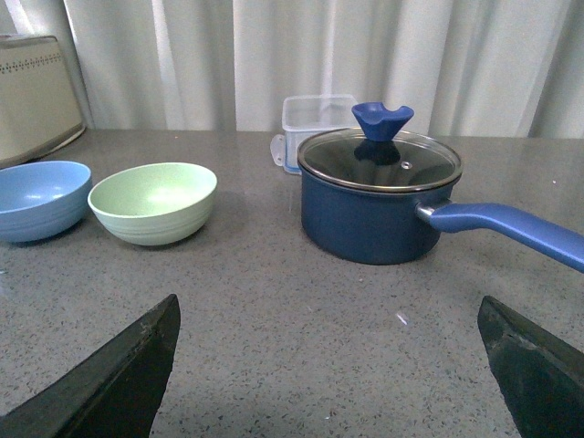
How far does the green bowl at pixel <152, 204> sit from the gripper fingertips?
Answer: 39.0cm away.
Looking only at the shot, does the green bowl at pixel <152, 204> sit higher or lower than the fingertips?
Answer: In the shot, the green bowl at pixel <152, 204> appears higher than the fingertips.
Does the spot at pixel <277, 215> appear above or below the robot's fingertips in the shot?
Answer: The spot at pixel <277, 215> appears above the robot's fingertips in the shot.
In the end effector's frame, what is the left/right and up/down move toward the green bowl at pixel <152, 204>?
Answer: Move 18.0cm to the left and 13.3cm down.
